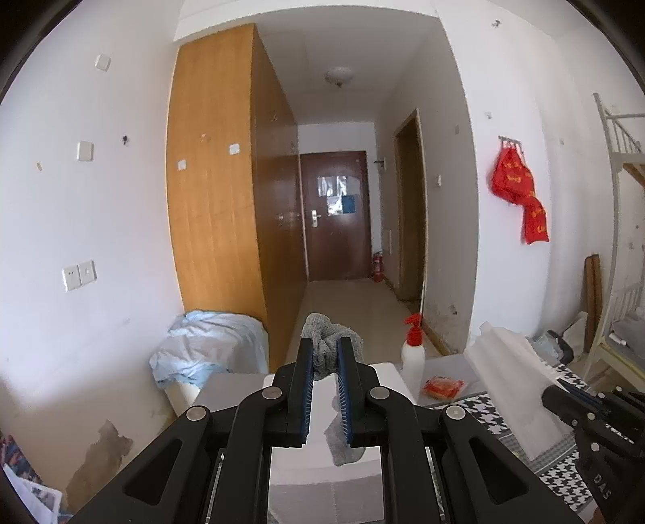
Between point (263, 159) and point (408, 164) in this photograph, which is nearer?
point (263, 159)

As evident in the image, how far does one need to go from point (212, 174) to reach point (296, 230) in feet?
6.010

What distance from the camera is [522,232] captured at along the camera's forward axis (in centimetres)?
118.6

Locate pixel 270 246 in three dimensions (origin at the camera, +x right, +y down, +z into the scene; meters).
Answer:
(-0.368, -0.232, 1.651)

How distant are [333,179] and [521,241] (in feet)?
9.666

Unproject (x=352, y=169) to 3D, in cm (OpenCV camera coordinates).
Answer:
(43.2, -170.6, 354.7)

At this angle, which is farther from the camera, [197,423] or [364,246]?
[364,246]

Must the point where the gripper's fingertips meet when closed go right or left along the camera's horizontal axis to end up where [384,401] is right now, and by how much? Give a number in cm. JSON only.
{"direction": "right", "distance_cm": 2.0}

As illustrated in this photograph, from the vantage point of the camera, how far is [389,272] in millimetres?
3449

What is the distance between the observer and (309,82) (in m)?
2.026

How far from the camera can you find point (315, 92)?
88.77 inches

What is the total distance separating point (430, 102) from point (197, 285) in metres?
2.163

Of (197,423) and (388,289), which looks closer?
(197,423)

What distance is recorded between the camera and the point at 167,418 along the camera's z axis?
42.34 inches

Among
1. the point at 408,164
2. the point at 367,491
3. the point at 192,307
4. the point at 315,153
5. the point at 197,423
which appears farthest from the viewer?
the point at 315,153

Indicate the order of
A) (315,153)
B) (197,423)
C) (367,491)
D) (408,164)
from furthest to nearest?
(315,153), (408,164), (367,491), (197,423)

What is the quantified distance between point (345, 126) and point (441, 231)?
106.12 inches

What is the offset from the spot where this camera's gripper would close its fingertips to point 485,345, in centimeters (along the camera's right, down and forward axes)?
(13.1, 1.8, 3.6)

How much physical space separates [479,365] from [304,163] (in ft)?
12.729

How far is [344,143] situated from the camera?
3441 mm

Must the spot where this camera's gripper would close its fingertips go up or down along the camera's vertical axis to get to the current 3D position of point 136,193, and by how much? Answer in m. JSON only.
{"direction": "up", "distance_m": 0.501}

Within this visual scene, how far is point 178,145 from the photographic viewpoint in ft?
3.865

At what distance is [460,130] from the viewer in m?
1.166

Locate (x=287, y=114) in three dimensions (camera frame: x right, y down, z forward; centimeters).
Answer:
(-43.8, -197.7, 245.1)

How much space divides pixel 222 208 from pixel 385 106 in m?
2.637

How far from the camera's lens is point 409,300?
2.890 metres

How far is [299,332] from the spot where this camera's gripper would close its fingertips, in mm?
2284
